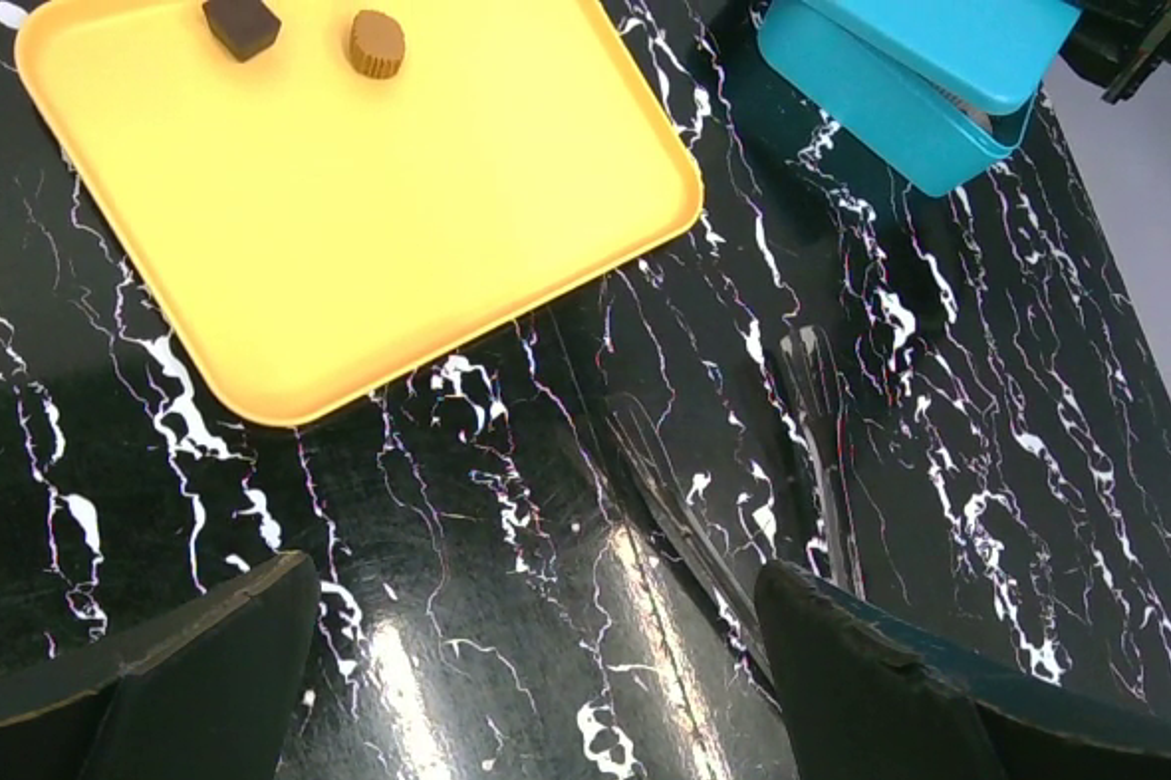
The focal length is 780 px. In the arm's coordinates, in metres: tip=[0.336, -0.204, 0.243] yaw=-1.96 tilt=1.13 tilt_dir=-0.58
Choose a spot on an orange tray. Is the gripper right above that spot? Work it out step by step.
Orange tray: pixel (326, 223)
Where the gripper would land: (357, 629)
Gap right in the image ≈ -0.029 m
Gap up in the image ≈ 0.198 m
Image right, in the arm's axes = (cos(yaw), sin(yaw)) = (cos(-1.96), sin(-1.96)) = (-0.379, -0.925)
Image up, in the arm's axes = (-sin(yaw), cos(yaw)) = (0.925, -0.379)
Move = gap right · image right + gap up · image up = -0.029 · (-0.379, -0.925) + 0.198 · (0.925, -0.379) = (0.194, -0.048) m
Goal = tip + move = (0.336, -0.204) + (0.194, -0.048) = (0.530, -0.252) m
Distance to move = √(0.194² + (-0.048)²) = 0.200 m
Lined up (within 0.02 m)? 0.200 ≥ 0.02, so no
